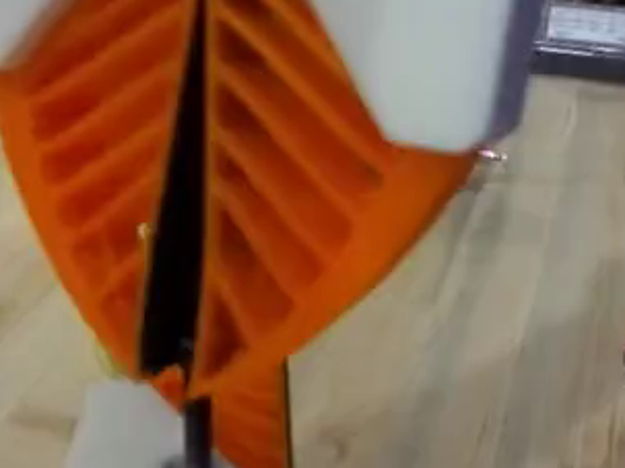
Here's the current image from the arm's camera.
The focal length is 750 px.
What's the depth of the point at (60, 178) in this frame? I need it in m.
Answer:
0.135 m
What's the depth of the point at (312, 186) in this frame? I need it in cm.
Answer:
12.2 cm
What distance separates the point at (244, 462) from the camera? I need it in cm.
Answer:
15.3 cm
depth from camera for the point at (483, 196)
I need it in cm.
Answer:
59.7 cm
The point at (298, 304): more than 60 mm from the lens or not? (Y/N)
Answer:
Y
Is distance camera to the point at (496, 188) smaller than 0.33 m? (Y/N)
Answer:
N
